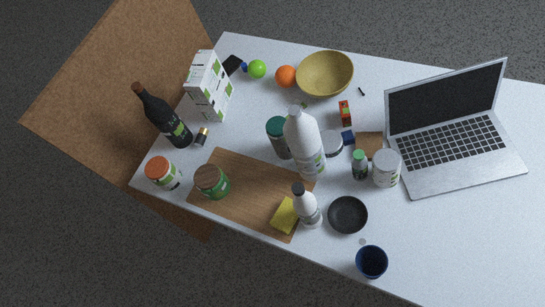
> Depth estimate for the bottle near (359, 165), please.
96.9 cm
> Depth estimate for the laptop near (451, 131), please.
104.4 cm
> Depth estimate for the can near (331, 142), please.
109.3 cm
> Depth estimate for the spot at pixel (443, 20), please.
241.3 cm
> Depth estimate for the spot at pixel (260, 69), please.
127.8 cm
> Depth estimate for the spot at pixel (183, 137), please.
122.1 cm
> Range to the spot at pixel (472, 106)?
102.0 cm
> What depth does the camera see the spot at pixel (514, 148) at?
97.9 cm
